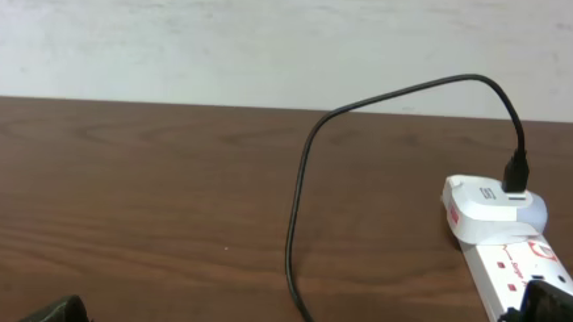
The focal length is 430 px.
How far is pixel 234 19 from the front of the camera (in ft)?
1.89

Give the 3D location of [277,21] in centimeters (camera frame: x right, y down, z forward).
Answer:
(-1.1, -18.5, 57.2)

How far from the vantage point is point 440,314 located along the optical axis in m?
0.30

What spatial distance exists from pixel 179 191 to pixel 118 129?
0.596 ft

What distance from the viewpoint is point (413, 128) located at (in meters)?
0.55

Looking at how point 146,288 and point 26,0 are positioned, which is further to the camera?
point 26,0

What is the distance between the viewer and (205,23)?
1.908 ft

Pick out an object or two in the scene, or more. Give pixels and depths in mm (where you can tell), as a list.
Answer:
- cable [296,203]
- socket [506,254]: 316 mm

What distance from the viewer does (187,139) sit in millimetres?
529

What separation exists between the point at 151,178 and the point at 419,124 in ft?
1.13

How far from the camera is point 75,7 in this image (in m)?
0.58

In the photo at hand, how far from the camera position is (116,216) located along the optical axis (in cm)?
39.7

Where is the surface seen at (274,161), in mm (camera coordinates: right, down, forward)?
(-14, 0, 481)

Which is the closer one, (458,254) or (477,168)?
(458,254)

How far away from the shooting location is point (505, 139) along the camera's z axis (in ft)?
1.72

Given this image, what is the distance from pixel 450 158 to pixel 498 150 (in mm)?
67

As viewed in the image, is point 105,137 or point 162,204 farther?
point 105,137

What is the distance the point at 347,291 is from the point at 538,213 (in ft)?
0.52
